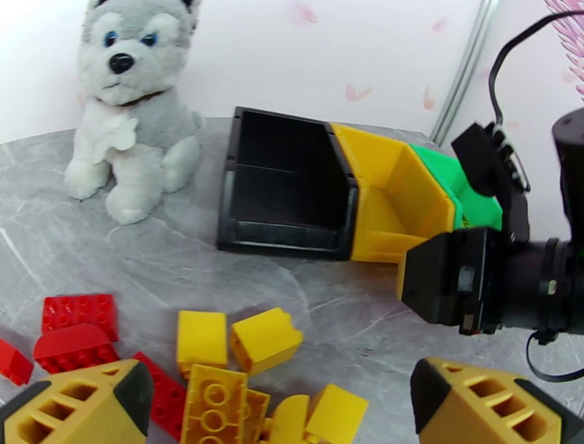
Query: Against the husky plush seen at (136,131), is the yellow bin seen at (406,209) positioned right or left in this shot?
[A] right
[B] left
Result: A
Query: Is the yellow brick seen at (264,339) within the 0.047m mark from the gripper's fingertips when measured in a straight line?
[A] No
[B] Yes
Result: A
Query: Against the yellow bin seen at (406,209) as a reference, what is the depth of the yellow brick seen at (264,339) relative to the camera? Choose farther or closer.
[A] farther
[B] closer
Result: B
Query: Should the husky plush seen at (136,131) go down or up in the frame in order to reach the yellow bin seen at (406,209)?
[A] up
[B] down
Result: B
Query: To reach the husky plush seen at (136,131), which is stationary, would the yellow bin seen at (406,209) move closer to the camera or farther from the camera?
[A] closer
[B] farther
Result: A
